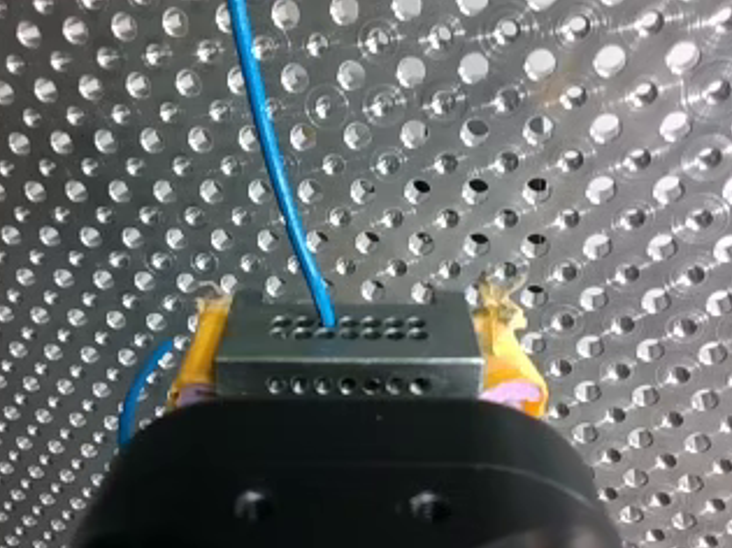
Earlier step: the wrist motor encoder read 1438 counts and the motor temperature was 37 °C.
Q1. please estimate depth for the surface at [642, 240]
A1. Depth: 23.5 cm.

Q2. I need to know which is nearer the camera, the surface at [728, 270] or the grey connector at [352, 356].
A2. The grey connector at [352, 356], by the look of it.

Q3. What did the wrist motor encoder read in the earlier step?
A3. The wrist motor encoder read 1438 counts.

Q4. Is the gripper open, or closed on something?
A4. The gripper is closed on the grey metal block, with a finger on either side of it.

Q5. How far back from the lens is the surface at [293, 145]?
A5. About 25.0 cm from the camera.

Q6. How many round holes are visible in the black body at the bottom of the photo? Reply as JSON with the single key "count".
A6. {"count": 2}

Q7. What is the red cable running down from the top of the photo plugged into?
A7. The cable is blue, not red, and it goes into a hole in the top of the grey metal block.

